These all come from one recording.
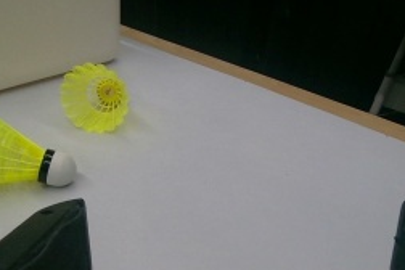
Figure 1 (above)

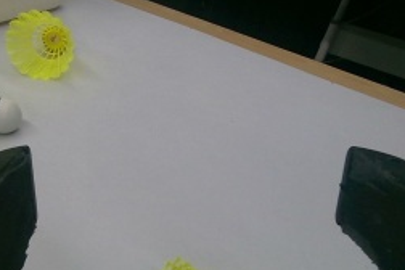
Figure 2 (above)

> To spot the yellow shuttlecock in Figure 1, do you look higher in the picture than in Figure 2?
no
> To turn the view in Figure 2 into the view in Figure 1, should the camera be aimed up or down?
up
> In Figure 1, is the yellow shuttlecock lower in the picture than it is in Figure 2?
yes
